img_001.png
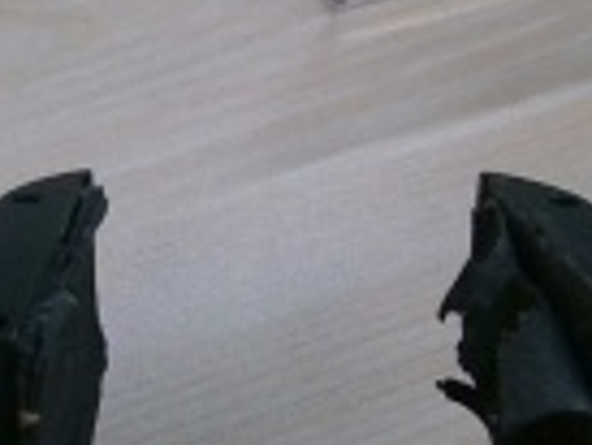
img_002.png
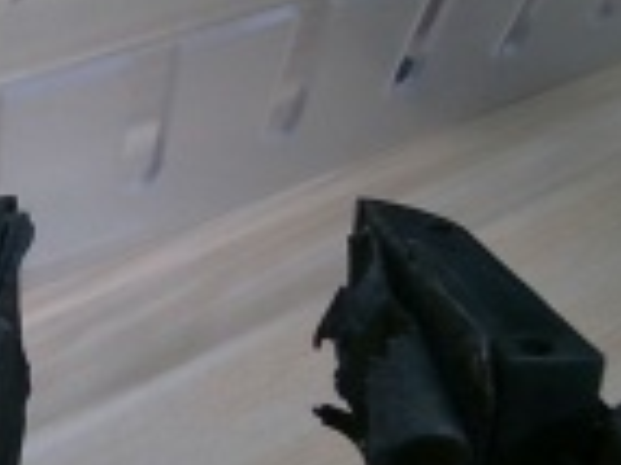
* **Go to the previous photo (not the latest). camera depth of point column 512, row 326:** 9 centimeters
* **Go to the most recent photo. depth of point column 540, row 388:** 8 centimeters
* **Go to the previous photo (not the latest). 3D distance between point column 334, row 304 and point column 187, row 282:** 3 centimeters
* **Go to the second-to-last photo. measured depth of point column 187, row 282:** 16 centimeters
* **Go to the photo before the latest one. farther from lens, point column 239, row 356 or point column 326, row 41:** point column 326, row 41
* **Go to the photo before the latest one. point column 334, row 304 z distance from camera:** 17 centimeters
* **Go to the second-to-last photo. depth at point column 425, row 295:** 17 centimeters
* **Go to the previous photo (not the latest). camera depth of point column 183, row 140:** 18 centimeters
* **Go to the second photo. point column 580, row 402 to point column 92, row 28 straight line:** 21 centimeters
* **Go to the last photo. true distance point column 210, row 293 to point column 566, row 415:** 16 centimeters
